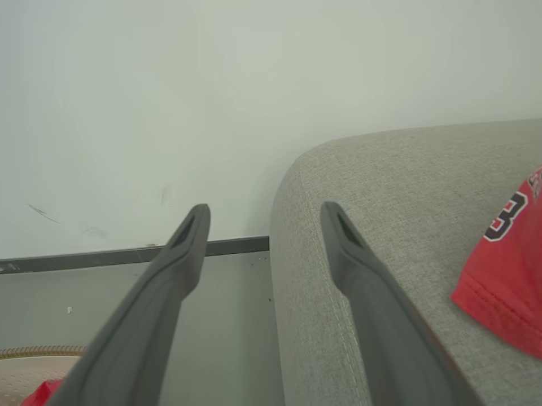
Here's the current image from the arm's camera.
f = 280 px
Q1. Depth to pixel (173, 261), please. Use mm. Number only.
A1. 77

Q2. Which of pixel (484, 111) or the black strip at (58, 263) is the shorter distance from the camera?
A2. pixel (484, 111)

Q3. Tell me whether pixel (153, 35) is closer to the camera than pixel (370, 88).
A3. Yes

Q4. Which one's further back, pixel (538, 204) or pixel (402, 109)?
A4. pixel (402, 109)

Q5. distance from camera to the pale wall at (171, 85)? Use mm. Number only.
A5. 389

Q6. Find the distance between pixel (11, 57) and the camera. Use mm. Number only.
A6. 339

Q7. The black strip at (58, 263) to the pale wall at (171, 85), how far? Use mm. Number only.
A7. 507

